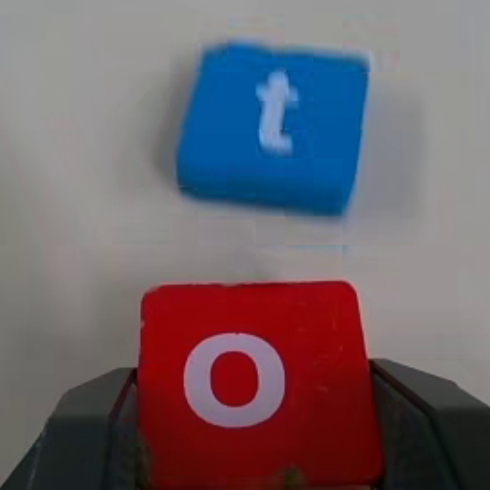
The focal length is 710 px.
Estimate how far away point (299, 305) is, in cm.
10.1
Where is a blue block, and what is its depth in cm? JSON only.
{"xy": [272, 125], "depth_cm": 12.5}
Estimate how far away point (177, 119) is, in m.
0.14
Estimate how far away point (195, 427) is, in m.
0.09
